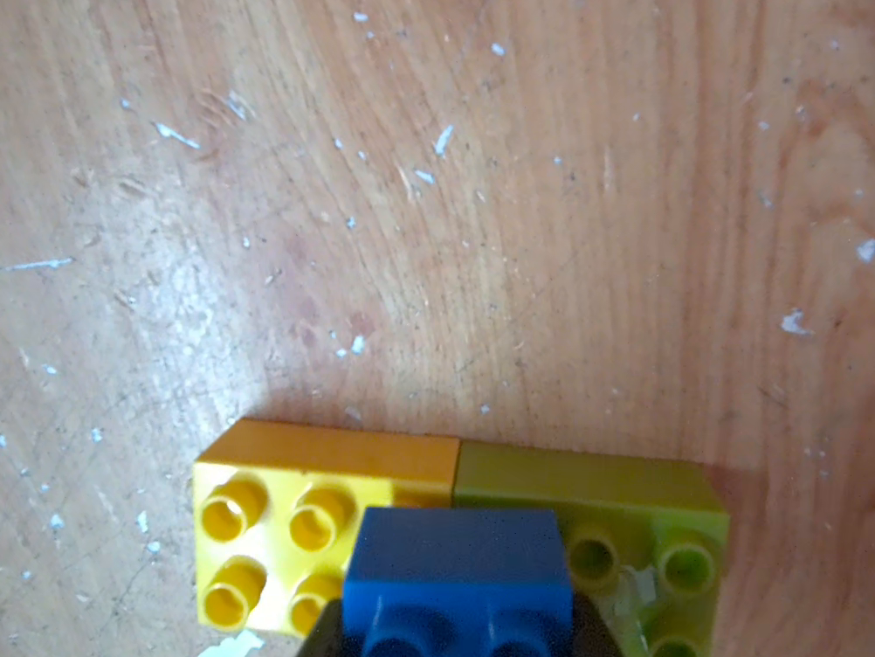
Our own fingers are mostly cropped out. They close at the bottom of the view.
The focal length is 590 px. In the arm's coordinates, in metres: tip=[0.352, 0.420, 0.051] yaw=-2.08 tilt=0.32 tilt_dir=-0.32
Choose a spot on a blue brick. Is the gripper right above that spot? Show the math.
Blue brick: at (456, 591)
Where the gripper would land: (465, 634)
Error right in the image: about 0.000 m
Error up in the image: about 0.017 m
Image right, in the arm's axes = (cos(yaw), sin(yaw)) = (cos(-2.08), sin(-2.08)) = (-0.487, -0.873)
Image up, in the arm's axes = (-sin(yaw), cos(yaw)) = (0.873, -0.487)
Move = error right * image right + error up * image up = 0.000 * (-0.487, -0.873) + 0.017 * (0.873, -0.487) = (0.015, -0.008) m
Goal = tip + move = (0.352, 0.420) + (0.015, -0.008) = (0.367, 0.412) m
Length of the move = sqrt(0.015^2 + (-0.008)^2) = 0.017 m
Lined up (within 0.02 m)? 0.017 < 0.02, so yes
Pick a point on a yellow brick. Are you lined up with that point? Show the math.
Yellow brick: at (287, 486)
Where the gripper would land: (465, 634)
Error right in the image: about -0.033 m
Error up in the image: about 0.016 m
Image right, in the arm's axes = (cos(yaw), sin(yaw)) = (cos(-2.08), sin(-2.08)) = (-0.487, -0.873)
Image up, in the arm's axes = (-sin(yaw), cos(yaw)) = (0.873, -0.487)
Move = error right * image right + error up * image up = -0.033 * (-0.487, -0.873) + 0.016 * (0.873, -0.487) = (0.030, 0.021) m
Goal = tip + move = (0.352, 0.420) + (0.030, 0.021) = (0.382, 0.441) m
Length of the move = sqrt(0.030^2 + 0.021^2) = 0.037 m
Lined up (within 0.02 m)? 0.037 >= 0.02, so no
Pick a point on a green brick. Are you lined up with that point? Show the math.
Green brick: at (643, 515)
Where the gripper would land: (465, 634)
Error right in the image: about 0.032 m
Error up in the image: about 0.013 m
Image right, in the arm's axes = (cos(yaw), sin(yaw)) = (cos(-2.08), sin(-2.08)) = (-0.487, -0.873)
Image up, in the arm's axes = (-sin(yaw), cos(yaw)) = (0.873, -0.487)
Move = error right * image right + error up * image up = 0.032 * (-0.487, -0.873) + 0.013 * (0.873, -0.487) = (-0.004, -0.034) m
Goal = tip + move = (0.352, 0.420) + (-0.004, -0.034) = (0.348, 0.386) m
Length of the move = sqrt((-0.004)^2 + (-0.034)^2) = 0.034 m
Lined up (within 0.02 m)? 0.034 >= 0.02, so no
